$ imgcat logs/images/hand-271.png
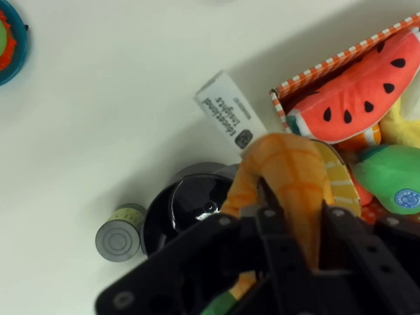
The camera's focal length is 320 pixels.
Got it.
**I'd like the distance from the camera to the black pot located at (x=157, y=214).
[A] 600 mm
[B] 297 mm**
B

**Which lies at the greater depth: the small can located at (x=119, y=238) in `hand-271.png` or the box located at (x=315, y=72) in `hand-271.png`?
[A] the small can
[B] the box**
A

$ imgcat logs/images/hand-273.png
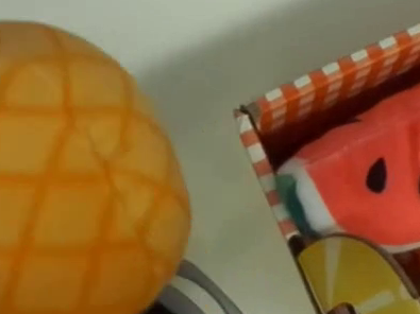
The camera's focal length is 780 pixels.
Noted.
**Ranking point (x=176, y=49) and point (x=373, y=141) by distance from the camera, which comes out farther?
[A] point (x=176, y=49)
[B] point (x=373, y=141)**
A

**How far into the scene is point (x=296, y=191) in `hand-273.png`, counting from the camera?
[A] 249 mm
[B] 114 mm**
A

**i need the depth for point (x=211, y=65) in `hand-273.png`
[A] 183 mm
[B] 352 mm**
B

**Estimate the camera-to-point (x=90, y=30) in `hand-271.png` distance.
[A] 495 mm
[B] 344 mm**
B

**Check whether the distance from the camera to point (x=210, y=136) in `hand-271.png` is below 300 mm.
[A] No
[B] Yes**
A

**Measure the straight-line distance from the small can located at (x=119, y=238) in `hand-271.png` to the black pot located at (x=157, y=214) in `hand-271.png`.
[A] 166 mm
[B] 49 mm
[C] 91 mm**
B

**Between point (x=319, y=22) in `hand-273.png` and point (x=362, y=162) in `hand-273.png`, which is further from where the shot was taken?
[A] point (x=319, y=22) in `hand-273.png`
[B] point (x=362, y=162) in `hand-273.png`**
A

